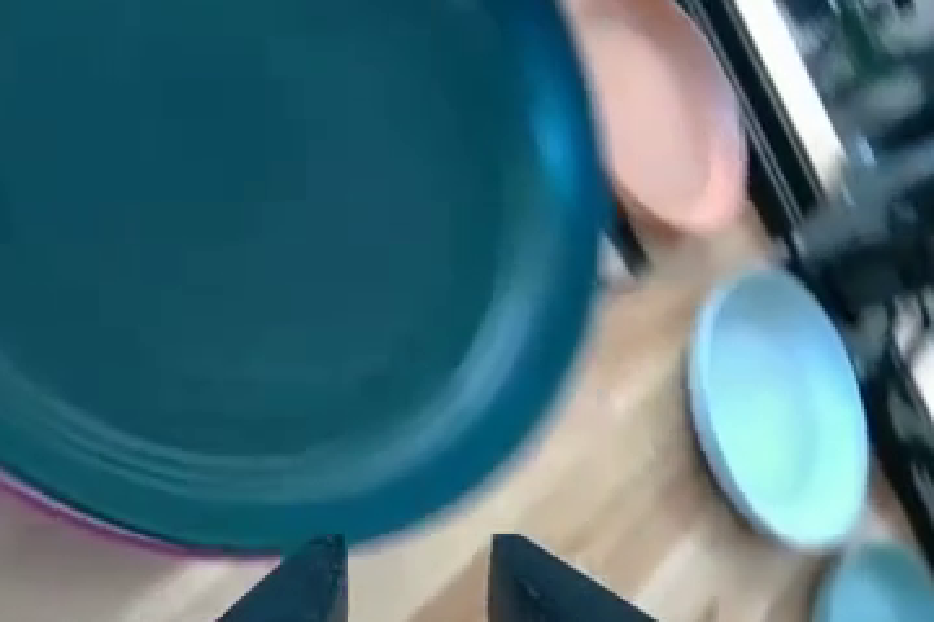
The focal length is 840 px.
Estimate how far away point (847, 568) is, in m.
0.607
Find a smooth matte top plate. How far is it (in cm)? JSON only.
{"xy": [188, 195], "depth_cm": 18.0}
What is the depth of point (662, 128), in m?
0.599
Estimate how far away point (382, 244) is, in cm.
20.3
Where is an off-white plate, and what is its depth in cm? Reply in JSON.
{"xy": [777, 408], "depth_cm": 61.2}
